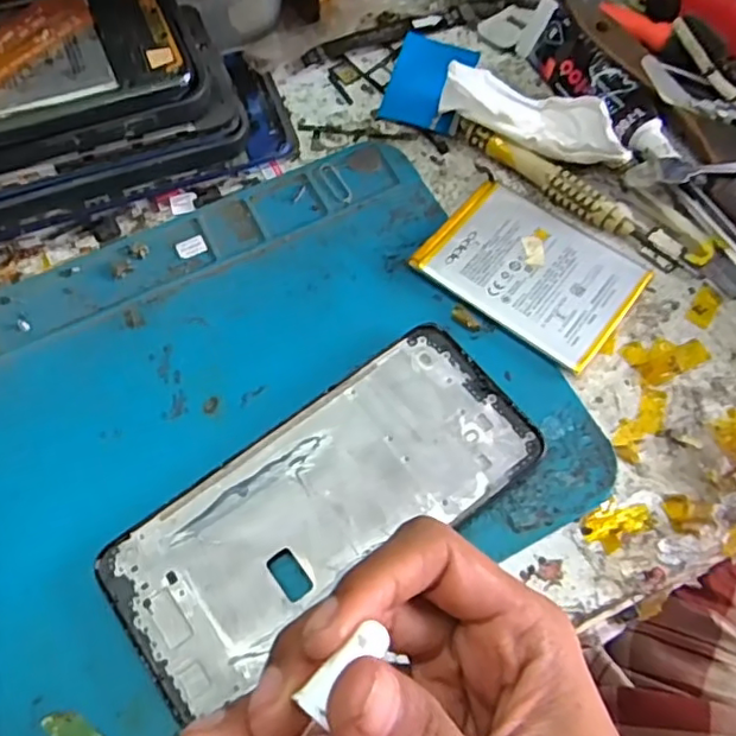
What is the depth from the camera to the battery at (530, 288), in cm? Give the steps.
Opposite edges: (451, 216), (618, 326)
Real span across the view ≈ 8.7 cm
Span in the image = √((618 - 451)² + (326 - 216)²) = 200 px
Focal length ≈ 680 px
Distance from the camera = focal length · real span / span in the image = 680 · 8.7 / 200 = 29.6 cm
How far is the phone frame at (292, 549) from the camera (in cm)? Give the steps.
Opposite edges: (139, 651), (500, 391)
Real span across the view ≈ 16.7 cm
Span in the image = √((500 - 139)² + (651 - 391)²) = 445 px
Distance from the camera = focal length · real span / span in the image = 680 · 16.7 / 445 = 25.5 cm
